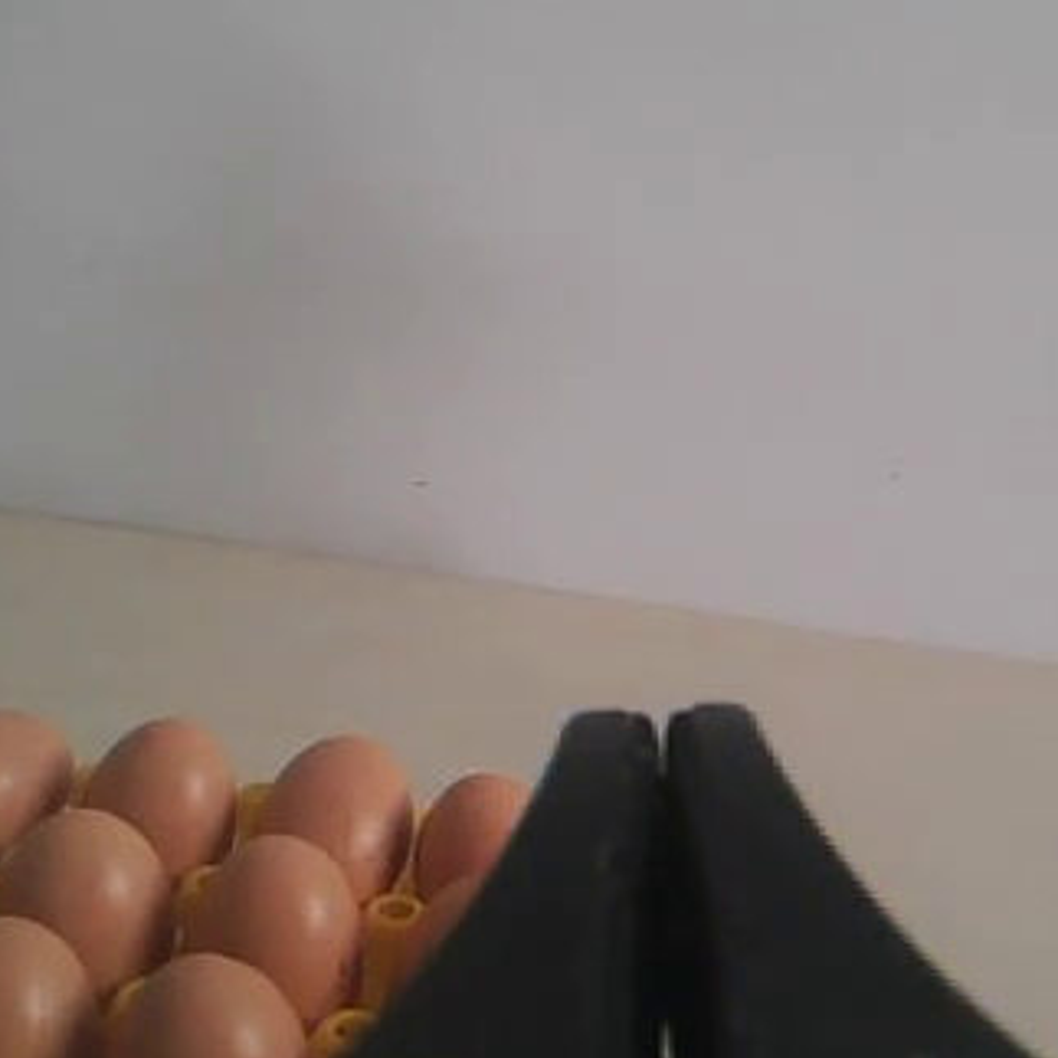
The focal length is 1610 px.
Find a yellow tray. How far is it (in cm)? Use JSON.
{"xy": [388, 944], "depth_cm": 41.0}
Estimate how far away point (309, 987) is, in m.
0.38
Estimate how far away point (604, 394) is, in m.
0.71
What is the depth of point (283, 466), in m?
0.73
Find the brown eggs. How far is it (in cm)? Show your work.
Location: (90, 915)
Edge pixels: (21, 843), (163, 948)
Apparent size = √((163 − 21)² + (948 − 843)²) = 177 px
True size ≈ 4.3 cm
Depth = focal length × true size ÷ apparent size = 1610 × 4.3 ÷ 177 = 39.1 cm
